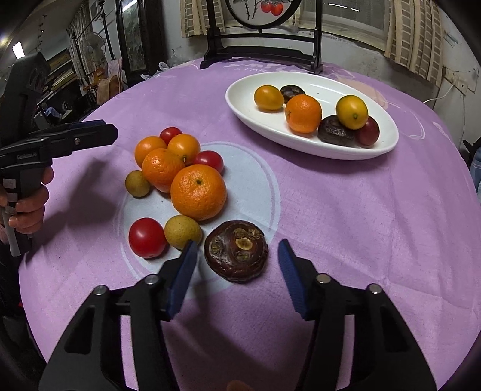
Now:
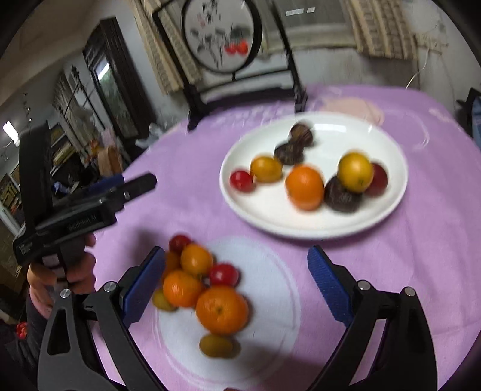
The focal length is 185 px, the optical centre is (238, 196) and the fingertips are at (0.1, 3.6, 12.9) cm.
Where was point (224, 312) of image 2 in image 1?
[204, 183]
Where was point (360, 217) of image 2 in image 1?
[349, 151]
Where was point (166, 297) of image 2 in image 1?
[143, 170]
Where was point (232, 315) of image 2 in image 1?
[211, 191]
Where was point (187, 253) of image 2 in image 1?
[175, 139]
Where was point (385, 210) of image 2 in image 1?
[372, 154]
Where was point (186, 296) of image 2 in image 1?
[165, 169]
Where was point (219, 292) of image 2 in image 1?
[203, 166]
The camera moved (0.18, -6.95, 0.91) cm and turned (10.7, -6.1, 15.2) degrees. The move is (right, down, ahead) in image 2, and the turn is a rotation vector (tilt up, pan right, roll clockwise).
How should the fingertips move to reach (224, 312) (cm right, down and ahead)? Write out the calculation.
Same point in image 1: (204, 183)
Lens distortion: too large to triangulate
Depth: about 12.5 cm
Right of the camera: about -1.0 cm
Down from the camera: about 9.1 cm
Offset = (right, down, depth) - fingertips = (-1.0, 9.1, 12.5) - (0.1, 3.6, 12.9) = (-1.1, 5.5, -0.4) cm
Would the fingertips close on that exact spot? no
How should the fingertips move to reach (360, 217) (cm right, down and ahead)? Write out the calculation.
Same point in image 1: (349, 151)
Lens distortion: too large to triangulate
Depth: about 16.1 cm
Right of the camera: about 12.7 cm
Down from the camera: about 2.2 cm
Offset = (right, down, depth) - fingertips = (12.7, 2.2, 16.1) - (0.1, 3.6, 12.9) = (12.6, -1.4, 3.2) cm
Would the fingertips close on that exact spot? no
